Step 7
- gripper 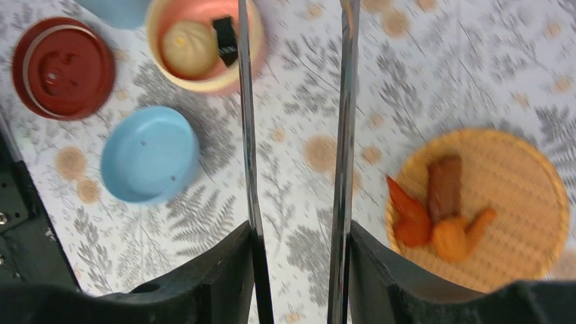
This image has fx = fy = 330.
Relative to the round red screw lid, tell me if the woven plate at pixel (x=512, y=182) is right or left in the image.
right
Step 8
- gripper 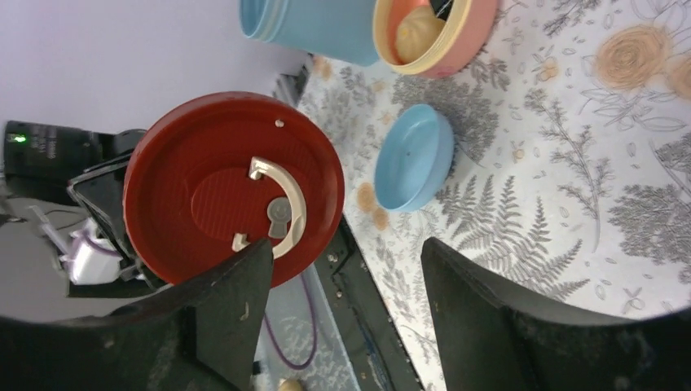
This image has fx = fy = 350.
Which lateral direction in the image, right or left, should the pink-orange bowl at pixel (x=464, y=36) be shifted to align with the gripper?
left
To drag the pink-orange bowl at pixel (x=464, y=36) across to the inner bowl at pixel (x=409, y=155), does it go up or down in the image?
down
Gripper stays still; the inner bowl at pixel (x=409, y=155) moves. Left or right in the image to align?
left
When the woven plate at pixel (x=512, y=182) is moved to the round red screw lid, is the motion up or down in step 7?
up
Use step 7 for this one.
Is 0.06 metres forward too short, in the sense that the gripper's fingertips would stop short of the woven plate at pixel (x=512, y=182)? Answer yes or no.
yes
